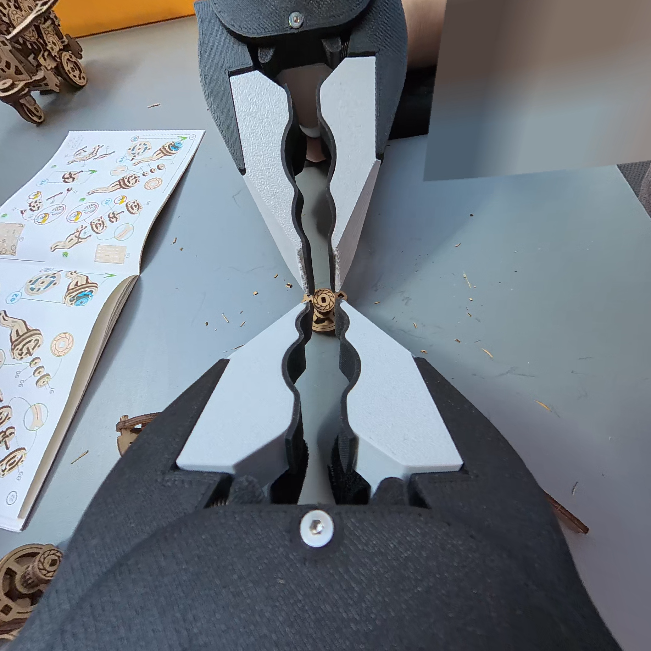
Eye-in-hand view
farther one between point x=359, y=420 and point x=49, y=136 - Point x=49, y=136
farther one between point x=209, y=283 and point x=564, y=365 - Point x=209, y=283
farther one between point x=126, y=238 and point x=21, y=166 - Point x=21, y=166
spatial distance point x=209, y=283 to point x=51, y=45 - 313 millimetres
Euclidean point x=126, y=238–point x=359, y=420 - 220 millimetres
